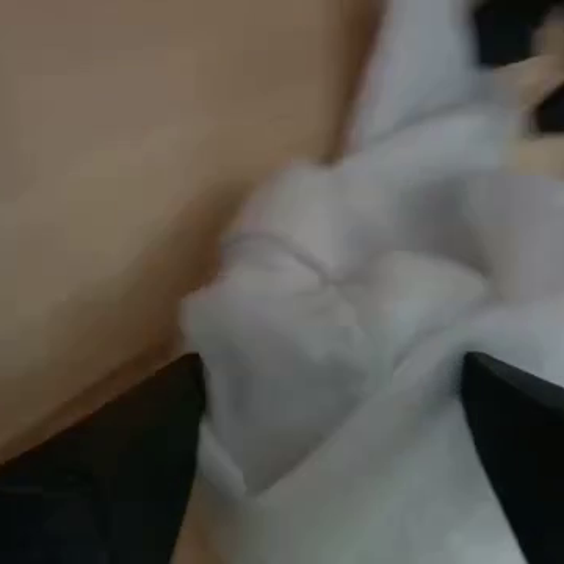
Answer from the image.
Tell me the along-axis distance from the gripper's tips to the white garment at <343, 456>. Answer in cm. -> 0.6
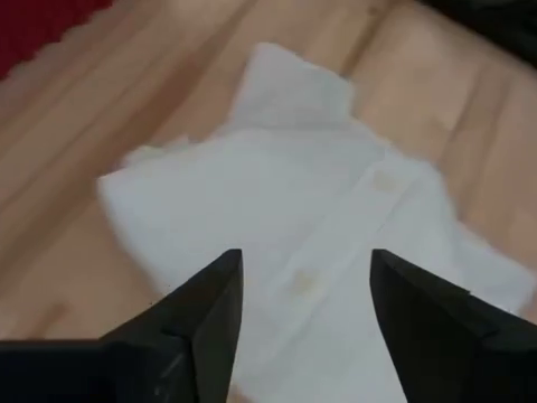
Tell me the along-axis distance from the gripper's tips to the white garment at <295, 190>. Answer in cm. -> 16.8
